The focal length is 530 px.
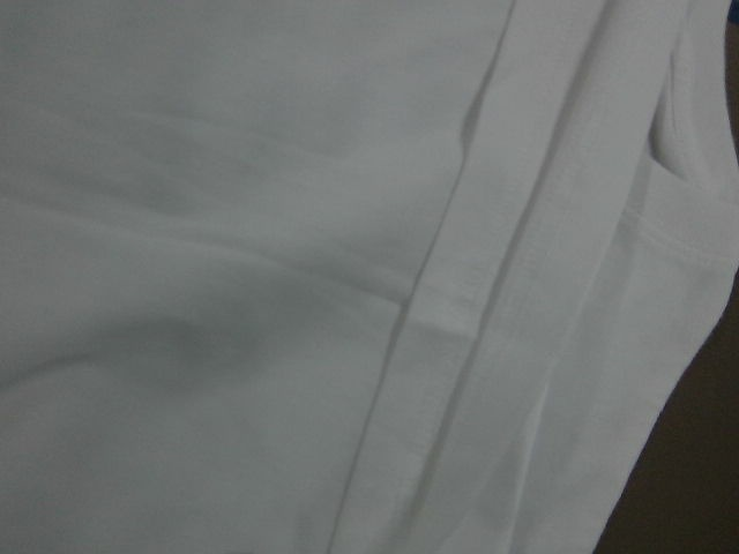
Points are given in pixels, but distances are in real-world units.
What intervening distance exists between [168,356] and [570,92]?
0.156 m

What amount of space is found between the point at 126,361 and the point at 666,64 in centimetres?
20.8

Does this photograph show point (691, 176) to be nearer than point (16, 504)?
No

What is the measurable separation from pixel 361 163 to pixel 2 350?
0.362 ft

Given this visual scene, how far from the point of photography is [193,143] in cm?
15.5

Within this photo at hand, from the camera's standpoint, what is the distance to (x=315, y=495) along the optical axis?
0.156 meters

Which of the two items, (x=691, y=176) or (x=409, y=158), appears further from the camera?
(x=691, y=176)

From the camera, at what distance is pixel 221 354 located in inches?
5.94

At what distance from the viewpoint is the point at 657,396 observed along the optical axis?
190 millimetres

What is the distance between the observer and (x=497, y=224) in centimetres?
17.6

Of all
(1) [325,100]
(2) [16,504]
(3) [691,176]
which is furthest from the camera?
(3) [691,176]

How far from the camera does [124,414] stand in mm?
143

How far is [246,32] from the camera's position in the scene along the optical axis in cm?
16.2

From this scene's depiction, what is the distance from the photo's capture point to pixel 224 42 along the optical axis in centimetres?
16.1

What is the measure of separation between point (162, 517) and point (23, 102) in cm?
11.9

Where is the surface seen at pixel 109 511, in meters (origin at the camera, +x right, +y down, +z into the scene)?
(-0.069, 0.062, 0.140)

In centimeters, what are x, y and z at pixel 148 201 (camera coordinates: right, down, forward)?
(-6.3, -2.1, 15.1)

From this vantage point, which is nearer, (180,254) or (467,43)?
(180,254)

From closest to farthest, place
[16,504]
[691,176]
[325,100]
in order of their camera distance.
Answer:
[16,504] → [325,100] → [691,176]

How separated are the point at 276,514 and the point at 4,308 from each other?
9.2 centimetres

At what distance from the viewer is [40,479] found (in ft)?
0.446

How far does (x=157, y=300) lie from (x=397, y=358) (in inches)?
2.83

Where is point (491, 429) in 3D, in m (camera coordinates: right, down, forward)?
(0.039, 0.050, 0.172)
